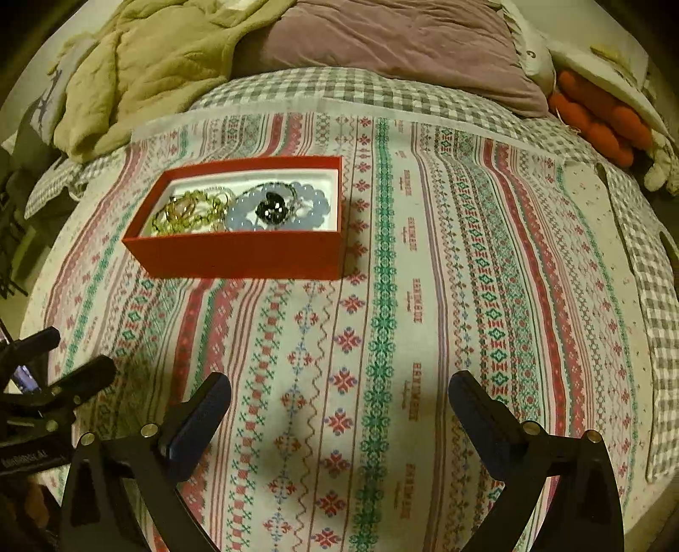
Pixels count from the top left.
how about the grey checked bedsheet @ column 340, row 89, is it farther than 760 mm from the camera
no
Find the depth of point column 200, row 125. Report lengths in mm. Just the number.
293
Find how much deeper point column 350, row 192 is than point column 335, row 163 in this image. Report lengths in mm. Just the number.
51
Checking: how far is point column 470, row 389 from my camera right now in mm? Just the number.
87
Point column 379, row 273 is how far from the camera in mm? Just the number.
209
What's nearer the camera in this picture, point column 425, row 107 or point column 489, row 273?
point column 489, row 273
